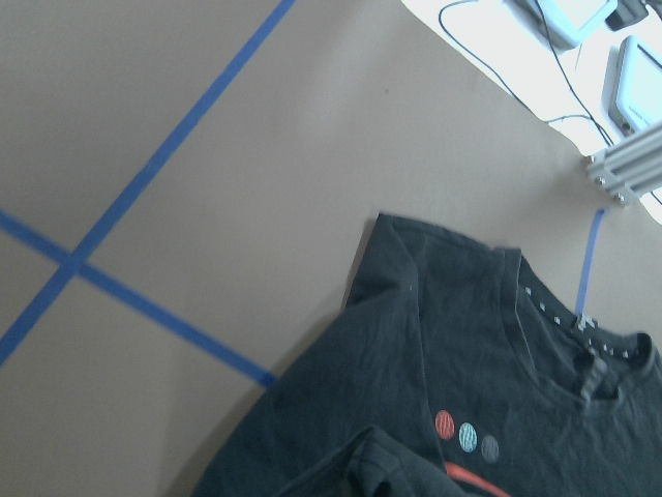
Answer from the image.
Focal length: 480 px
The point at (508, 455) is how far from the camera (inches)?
The point at (508, 455) sits about 15.4 inches away.
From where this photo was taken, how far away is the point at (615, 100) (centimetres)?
79.1 centimetres.
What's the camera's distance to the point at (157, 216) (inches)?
Roughly 12.9 inches.
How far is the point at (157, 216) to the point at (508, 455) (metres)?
Straight line: 0.330 metres.
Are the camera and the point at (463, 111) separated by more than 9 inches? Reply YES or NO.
YES
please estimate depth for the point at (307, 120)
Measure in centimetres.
Somewhere near 40.7 centimetres.
